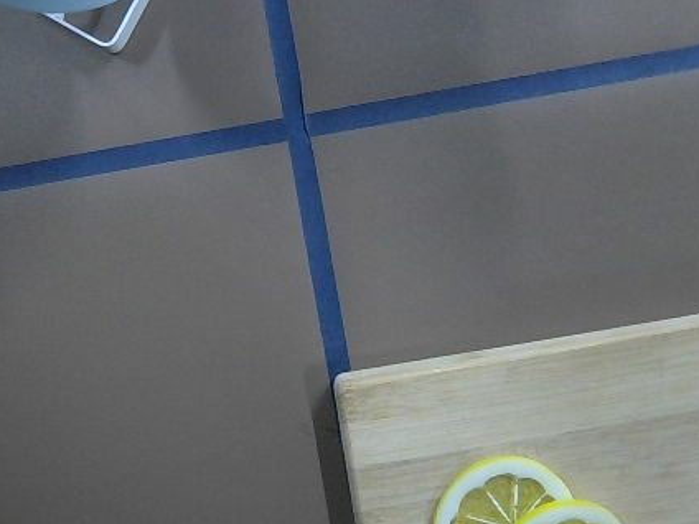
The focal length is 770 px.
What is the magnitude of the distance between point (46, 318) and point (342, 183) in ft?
0.449

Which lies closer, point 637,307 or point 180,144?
point 180,144

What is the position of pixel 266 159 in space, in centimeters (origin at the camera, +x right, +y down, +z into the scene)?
(-3.5, -4.3, 31.9)

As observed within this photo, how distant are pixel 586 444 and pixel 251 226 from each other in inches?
6.42

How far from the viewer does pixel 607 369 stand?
322 mm

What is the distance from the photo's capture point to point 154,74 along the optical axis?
0.313m

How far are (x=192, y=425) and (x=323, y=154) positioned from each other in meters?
0.128

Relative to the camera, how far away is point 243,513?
327 millimetres

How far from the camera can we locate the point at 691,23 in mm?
332

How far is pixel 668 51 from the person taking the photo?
0.332m

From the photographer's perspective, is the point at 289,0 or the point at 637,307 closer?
the point at 289,0

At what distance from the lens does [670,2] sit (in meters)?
0.331

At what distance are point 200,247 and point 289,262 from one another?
1.50 inches

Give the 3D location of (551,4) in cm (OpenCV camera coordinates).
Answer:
(8.4, -10.8, 32.7)

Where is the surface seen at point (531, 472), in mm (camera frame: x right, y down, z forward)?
(73, 85, 319)

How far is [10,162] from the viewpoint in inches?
12.19

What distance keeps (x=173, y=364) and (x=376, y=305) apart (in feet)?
0.293

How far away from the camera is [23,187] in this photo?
0.311 m

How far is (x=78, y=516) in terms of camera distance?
321 mm
